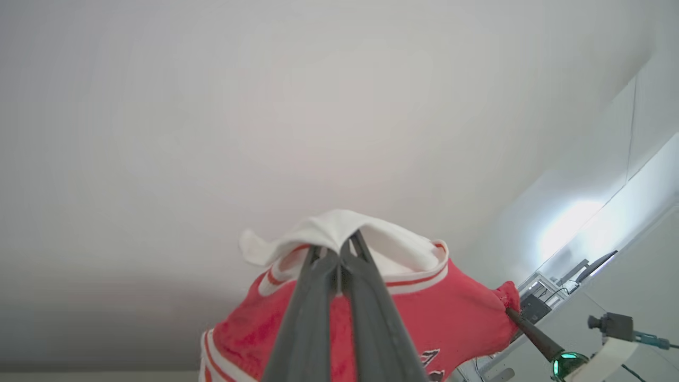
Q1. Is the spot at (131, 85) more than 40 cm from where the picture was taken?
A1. no

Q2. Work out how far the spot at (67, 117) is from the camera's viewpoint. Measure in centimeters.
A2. About 21.3 cm from the camera.

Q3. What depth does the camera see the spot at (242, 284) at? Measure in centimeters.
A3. The camera is 38.7 cm from the spot at (242, 284).

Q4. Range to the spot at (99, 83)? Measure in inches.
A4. About 8.4 in from the camera.

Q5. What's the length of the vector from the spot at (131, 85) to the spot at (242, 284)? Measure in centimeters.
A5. Close to 29.1 cm.

